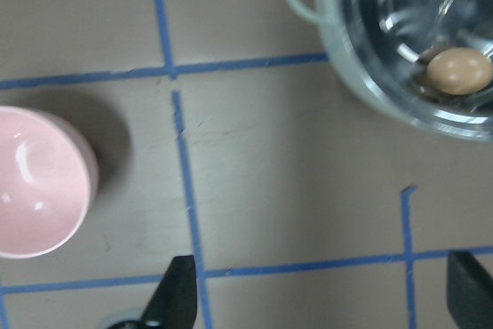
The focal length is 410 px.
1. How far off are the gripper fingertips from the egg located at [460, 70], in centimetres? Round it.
25cm away.
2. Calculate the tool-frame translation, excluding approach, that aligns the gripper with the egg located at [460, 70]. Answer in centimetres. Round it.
Move the gripper 14cm to the right and 8cm up.
